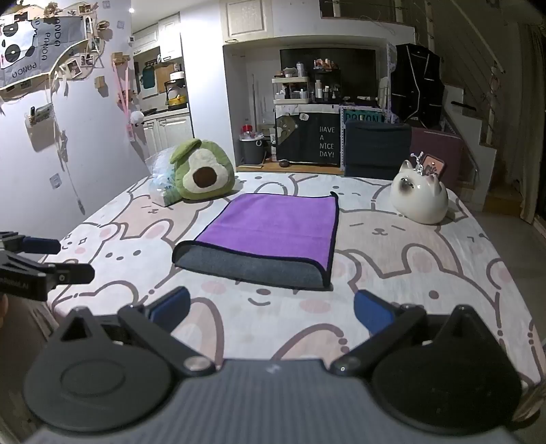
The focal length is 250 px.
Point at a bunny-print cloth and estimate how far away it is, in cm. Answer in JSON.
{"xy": [444, 265], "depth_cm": 41.4}
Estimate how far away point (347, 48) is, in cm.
190.5
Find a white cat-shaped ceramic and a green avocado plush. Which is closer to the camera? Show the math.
White cat-shaped ceramic: at (419, 196), depth ≈ 51.8 cm
Green avocado plush: at (203, 170), depth ≈ 69.1 cm
Compare the depths: 51.8 < 69.1
Answer: white cat-shaped ceramic
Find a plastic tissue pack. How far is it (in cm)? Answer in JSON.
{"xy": [163, 193], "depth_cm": 68.5}
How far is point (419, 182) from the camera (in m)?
0.520
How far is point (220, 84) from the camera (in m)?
2.024
